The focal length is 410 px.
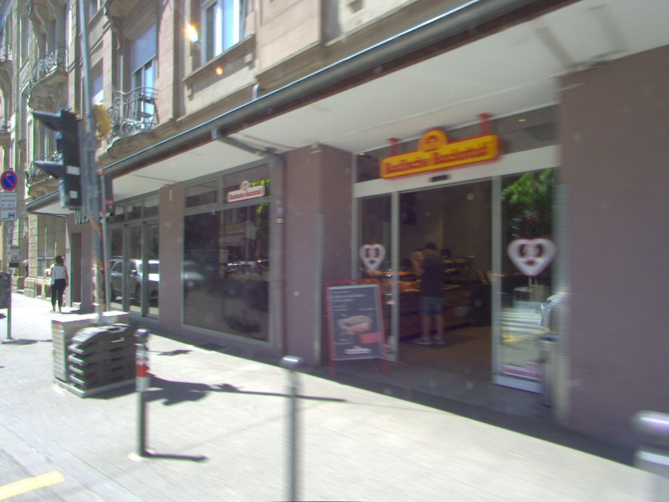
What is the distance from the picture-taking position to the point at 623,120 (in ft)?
10.9

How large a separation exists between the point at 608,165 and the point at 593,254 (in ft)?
2.22

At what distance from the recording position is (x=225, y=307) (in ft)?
23.0

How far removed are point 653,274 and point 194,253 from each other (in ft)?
22.8

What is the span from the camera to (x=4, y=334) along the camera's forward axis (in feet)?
26.9

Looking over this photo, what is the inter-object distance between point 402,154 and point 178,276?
17.4 ft

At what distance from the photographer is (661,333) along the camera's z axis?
3.13m

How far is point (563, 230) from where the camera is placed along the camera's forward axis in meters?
3.57

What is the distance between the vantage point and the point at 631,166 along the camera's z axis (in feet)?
10.7

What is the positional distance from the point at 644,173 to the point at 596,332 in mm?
1221

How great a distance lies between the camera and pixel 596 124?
344 cm

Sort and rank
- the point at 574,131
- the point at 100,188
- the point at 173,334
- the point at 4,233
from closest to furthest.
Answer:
the point at 574,131, the point at 100,188, the point at 173,334, the point at 4,233

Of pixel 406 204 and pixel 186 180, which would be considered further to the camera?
pixel 406 204

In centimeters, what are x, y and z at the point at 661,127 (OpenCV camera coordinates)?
(240, -87, 315)

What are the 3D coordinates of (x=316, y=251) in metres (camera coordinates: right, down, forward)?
(-0.26, 0.00, 5.89)

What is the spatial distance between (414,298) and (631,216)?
384 centimetres

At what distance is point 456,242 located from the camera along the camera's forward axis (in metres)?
9.16

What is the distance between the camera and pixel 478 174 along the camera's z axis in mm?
4723

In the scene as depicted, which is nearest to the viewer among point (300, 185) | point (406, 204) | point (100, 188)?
point (300, 185)

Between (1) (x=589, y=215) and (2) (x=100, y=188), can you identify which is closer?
(1) (x=589, y=215)

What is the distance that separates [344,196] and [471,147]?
6.88 ft

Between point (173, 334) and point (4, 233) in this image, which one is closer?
point (173, 334)

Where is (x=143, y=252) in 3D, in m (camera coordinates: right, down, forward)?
(-4.63, 0.03, 9.75)
